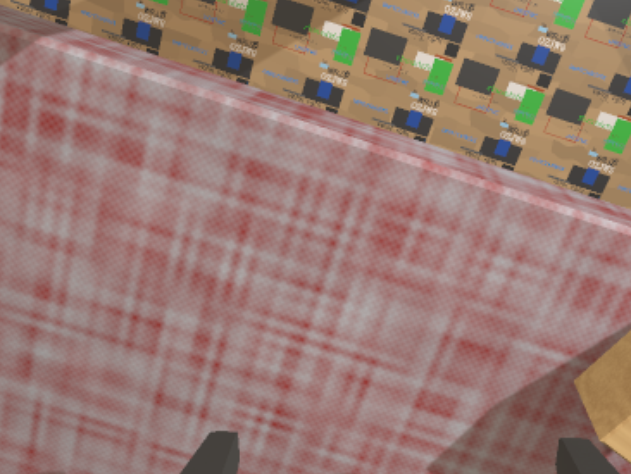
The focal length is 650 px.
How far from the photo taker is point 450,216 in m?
0.196

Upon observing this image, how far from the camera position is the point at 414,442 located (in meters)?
0.225

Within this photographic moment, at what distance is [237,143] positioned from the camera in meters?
0.196

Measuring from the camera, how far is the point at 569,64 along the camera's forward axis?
1029 mm

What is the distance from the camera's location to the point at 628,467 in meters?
0.218

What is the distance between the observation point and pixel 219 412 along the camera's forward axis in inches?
9.10
